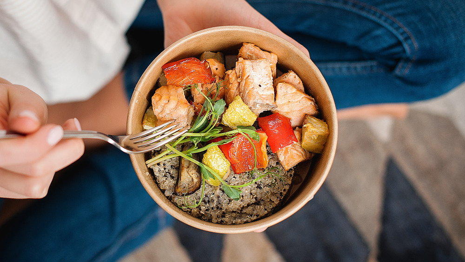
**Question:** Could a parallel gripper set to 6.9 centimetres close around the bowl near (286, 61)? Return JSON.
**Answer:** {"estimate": false}

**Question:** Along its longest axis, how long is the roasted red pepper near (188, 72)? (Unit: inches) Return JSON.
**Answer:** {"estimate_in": 1.4}

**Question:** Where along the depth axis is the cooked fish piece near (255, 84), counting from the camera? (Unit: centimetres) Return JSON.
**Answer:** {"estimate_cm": 25.1}

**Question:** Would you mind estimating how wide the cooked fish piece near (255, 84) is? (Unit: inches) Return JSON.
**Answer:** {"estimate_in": 1.0}

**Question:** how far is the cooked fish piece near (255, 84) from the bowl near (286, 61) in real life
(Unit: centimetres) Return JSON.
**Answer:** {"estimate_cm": 3.6}

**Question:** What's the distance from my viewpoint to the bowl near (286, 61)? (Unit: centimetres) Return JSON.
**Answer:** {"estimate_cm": 26.7}

